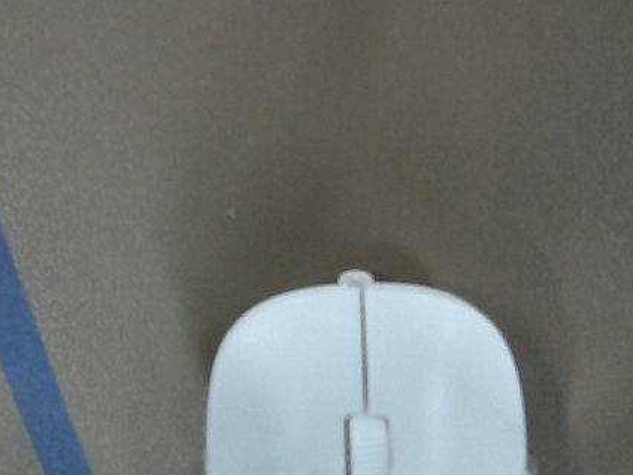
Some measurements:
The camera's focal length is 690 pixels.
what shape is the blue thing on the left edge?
Long, straight band
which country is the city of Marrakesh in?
Morocco
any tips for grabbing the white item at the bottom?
Grip it gently across its left and right sides and avoid pressing the buttons or wheel.
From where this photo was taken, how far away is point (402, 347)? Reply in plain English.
The range from the camera to point (402, 347) is 124 mm.
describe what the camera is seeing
The front part of a white computer mouse on a dull brownish-grey surface, with a blue strip at the lower left.
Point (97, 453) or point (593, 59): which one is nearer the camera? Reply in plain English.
Of point (97, 453) and point (593, 59), the lower depth value goes to point (593, 59).
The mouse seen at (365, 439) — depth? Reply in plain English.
The mouse seen at (365, 439) lies at roughly 125 mm from the camera.
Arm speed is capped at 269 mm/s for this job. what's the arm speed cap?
269 mm/s
